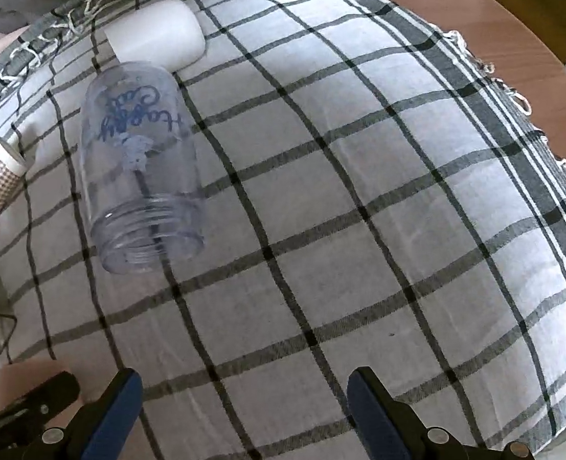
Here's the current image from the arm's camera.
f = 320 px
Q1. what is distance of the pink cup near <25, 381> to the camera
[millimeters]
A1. 125 millimeters

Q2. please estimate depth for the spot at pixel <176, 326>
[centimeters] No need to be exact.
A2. 17 centimeters

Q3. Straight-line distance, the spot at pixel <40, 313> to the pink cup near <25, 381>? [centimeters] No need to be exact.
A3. 7 centimeters

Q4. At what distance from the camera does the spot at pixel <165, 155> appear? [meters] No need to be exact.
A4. 0.14 meters

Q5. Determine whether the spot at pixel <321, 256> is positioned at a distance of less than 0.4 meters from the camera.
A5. Yes

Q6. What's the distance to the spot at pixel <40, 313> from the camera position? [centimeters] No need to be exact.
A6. 18 centimeters

